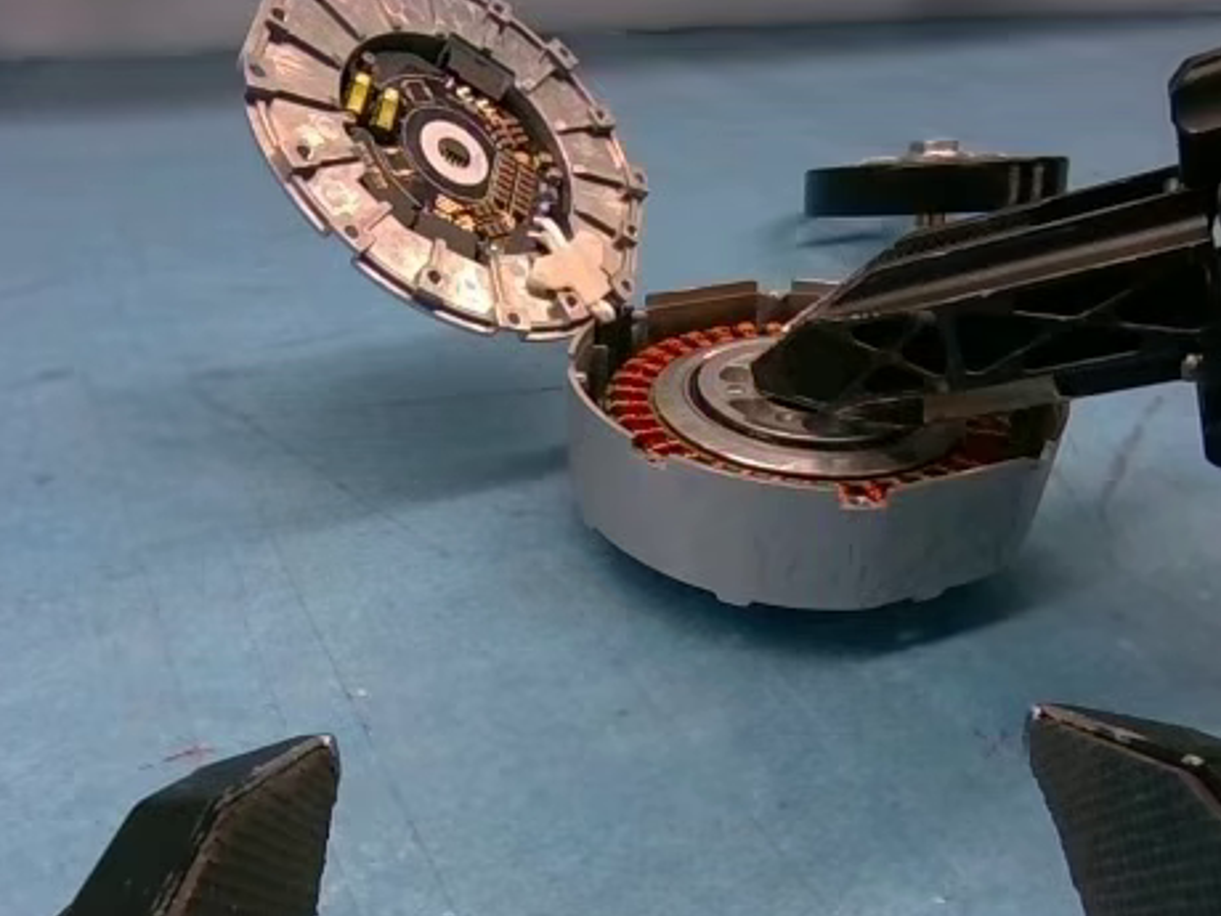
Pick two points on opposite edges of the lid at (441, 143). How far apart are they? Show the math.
Physical size: about 8.8 cm
Edges: (260, 14), (632, 280)
Apparent size = sqrt((632 - 260)^2 + (280 - 14)^2) = 457 px
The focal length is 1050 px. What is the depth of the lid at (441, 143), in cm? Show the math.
Depth = focal length * physical size / apparent size = 1050 * 8.8 / 457 = 20.2 cm
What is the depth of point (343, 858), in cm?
15.0
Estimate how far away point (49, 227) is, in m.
0.33
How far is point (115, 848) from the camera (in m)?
0.08
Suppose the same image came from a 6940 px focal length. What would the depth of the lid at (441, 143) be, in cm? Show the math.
Depth = focal length * physical size / apparent size = 6940 * 8.8 / 457 = 133.6 cm
